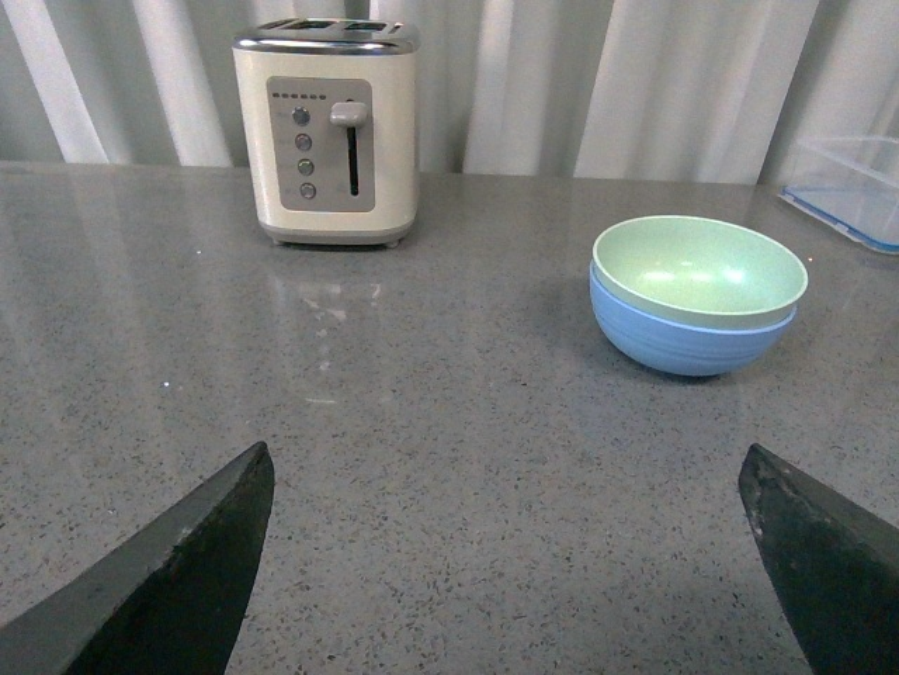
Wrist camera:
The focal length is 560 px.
sideways offset the green bowl @ (x=688, y=270) vs gripper
[A] 174 mm left
[B] 174 mm right
B
Need to know: does aligning with the blue bowl @ (x=672, y=348) require a leftward move of the jaws?
[A] Yes
[B] No
B
Would the gripper still be short of the green bowl @ (x=688, y=270) after advancing 200 mm in the direction it points?
[A] Yes
[B] No
A
Given the gripper's current pointing direction, how far ahead of the fingertips is the blue bowl @ (x=672, y=348)?
[A] 84 mm
[B] 215 mm
[C] 134 mm
[D] 52 mm
B
